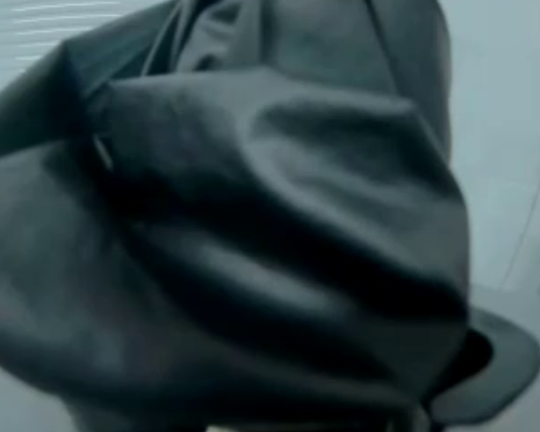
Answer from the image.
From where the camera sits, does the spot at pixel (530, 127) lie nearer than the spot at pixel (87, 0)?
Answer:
no
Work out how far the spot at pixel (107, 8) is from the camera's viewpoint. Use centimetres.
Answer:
37.1 centimeters or so.
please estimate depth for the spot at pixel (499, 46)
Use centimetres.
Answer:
Maybe 60.1 centimeters.
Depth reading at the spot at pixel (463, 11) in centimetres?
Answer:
I'd say 55.9 centimeters.
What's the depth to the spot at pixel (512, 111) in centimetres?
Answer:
Roughly 66.9 centimeters.
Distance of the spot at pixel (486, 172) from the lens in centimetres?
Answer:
Close to 72.8 centimeters.
